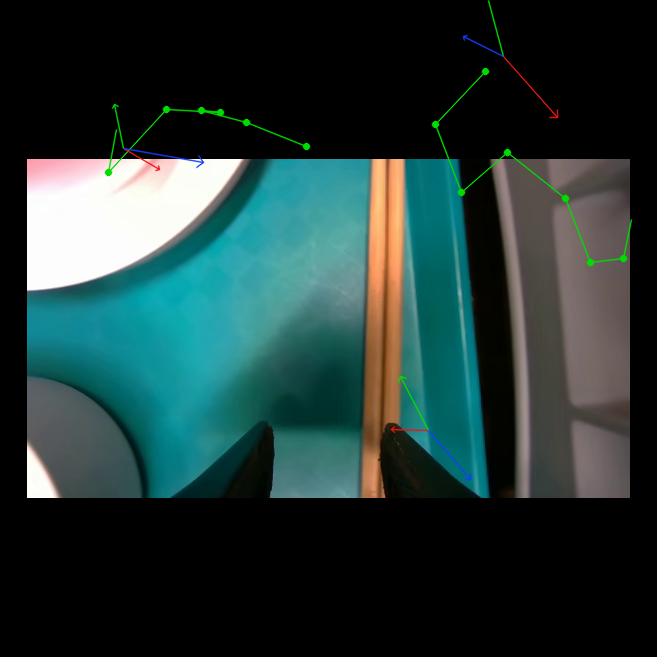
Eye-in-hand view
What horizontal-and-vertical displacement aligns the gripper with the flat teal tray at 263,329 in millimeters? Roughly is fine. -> The move is 26 mm left and 17 mm up.
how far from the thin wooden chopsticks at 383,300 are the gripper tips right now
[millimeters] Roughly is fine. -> approx 58 mm
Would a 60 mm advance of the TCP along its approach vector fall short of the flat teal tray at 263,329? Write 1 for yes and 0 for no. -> 0
